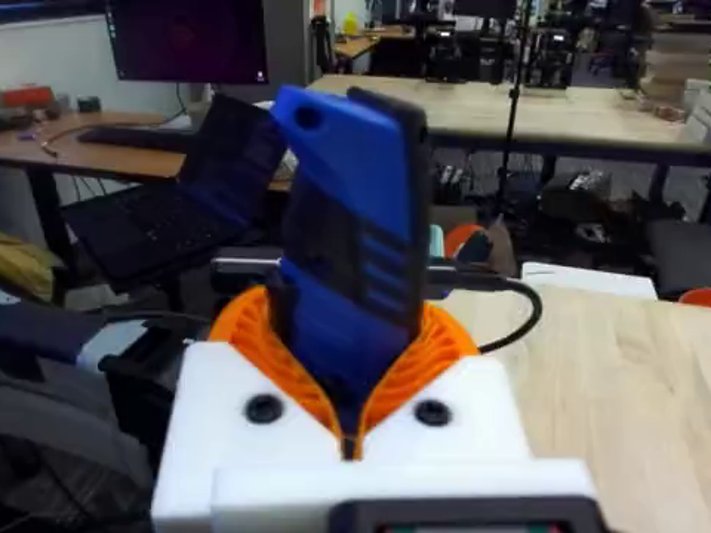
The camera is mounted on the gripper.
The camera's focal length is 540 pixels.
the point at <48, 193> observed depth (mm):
2209
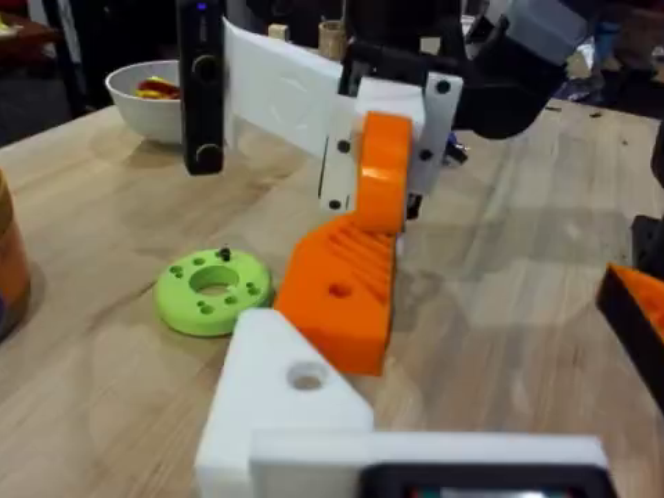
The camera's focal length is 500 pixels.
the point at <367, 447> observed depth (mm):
104
